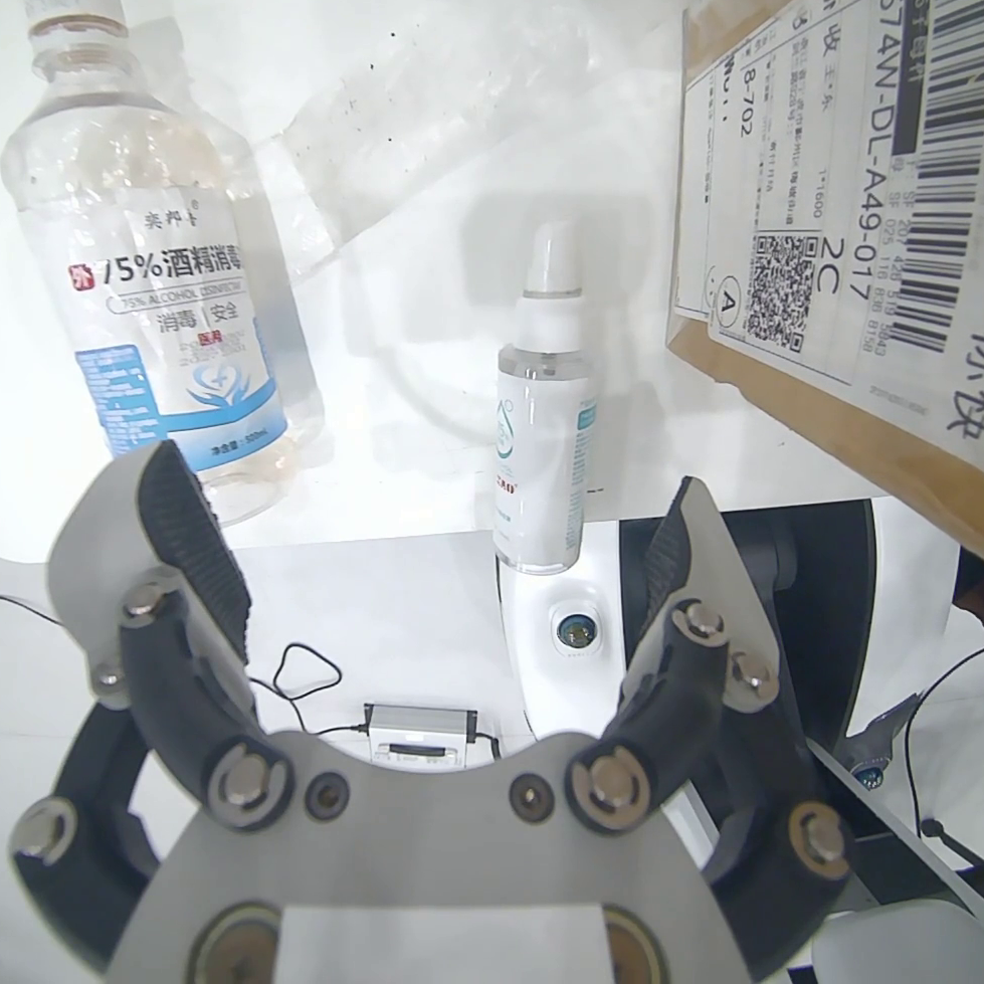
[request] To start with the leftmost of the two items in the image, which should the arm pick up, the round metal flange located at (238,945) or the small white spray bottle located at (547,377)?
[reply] the round metal flange
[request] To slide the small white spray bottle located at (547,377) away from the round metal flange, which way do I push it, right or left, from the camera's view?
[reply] right
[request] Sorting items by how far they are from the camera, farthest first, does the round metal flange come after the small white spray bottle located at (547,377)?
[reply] yes
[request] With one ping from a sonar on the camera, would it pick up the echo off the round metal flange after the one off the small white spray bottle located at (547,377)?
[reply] no
